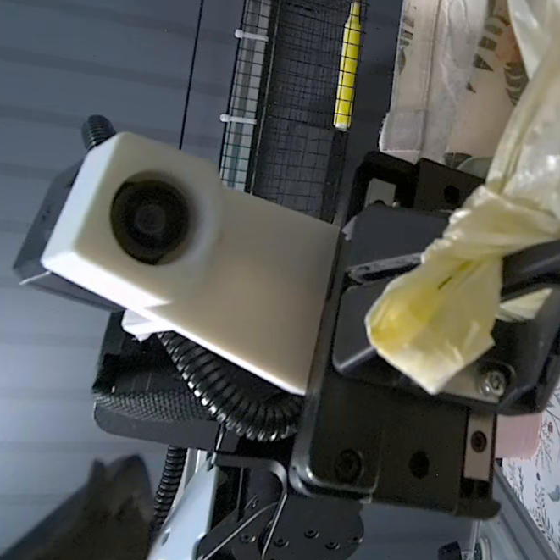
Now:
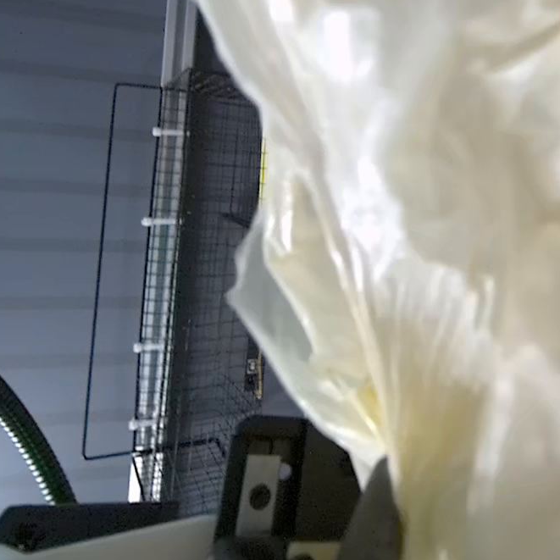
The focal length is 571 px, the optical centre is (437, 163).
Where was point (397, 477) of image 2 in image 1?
moved
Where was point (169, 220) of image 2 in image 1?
[245, 120]
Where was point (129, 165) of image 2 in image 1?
[210, 64]
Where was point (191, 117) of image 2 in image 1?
[273, 23]
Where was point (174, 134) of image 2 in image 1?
[255, 38]
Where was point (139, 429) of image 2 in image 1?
hidden
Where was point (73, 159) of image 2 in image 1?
[160, 53]
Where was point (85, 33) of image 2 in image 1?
out of view
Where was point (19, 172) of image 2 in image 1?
[111, 59]
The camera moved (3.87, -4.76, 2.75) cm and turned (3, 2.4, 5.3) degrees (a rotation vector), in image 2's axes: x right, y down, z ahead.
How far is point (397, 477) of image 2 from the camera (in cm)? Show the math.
Same point in image 1: it moved, so can't triangulate
Depth ≈ 9.4 cm
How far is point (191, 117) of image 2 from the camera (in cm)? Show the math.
Same point in image 1: (273, 23)
Lens distortion: small, but non-square pixels can throw off triangulation
Depth ≈ 62.4 cm
